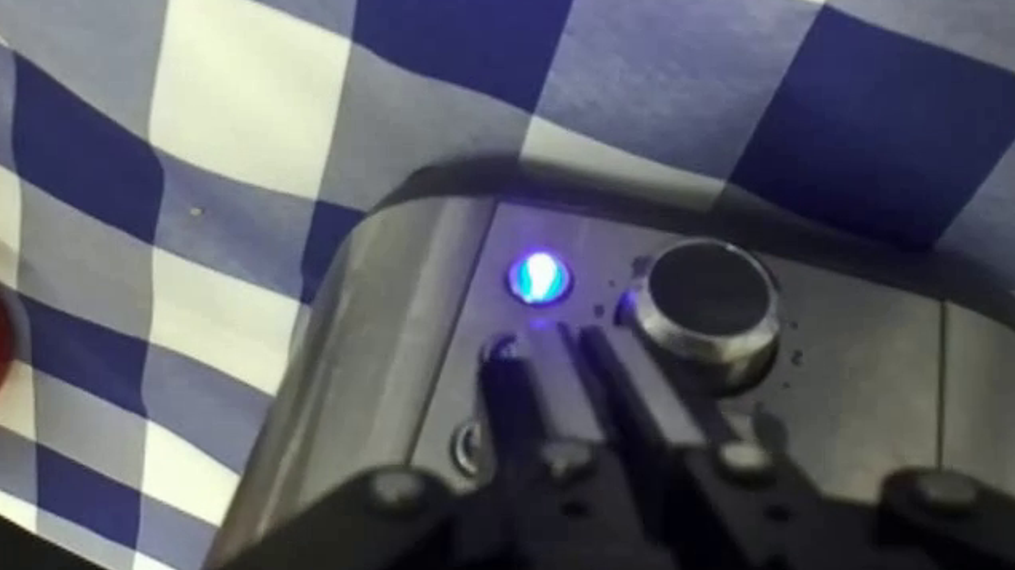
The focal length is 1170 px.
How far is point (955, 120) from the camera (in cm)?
20.7
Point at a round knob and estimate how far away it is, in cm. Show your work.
Location: (707, 323)
Edge pixels: (650, 263), (773, 349)
Span in the image = sqrt((773 - 650)**2 + (349 - 263)**2) = 150 px
Actual span ~ 2.4 cm
Depth = focal length * actual span / span in the image = 1170 * 2.4 / 150 = 18.7 cm
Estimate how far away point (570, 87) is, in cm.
23.0
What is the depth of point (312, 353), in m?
0.23
